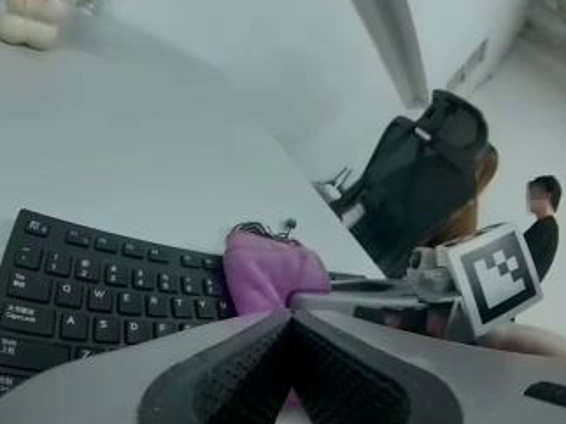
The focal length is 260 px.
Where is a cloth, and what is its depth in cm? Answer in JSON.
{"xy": [265, 272], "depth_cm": 21.8}
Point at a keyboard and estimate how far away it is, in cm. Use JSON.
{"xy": [77, 291], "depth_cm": 12.9}
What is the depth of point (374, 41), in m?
1.236
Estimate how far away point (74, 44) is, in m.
0.345
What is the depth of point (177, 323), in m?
0.163
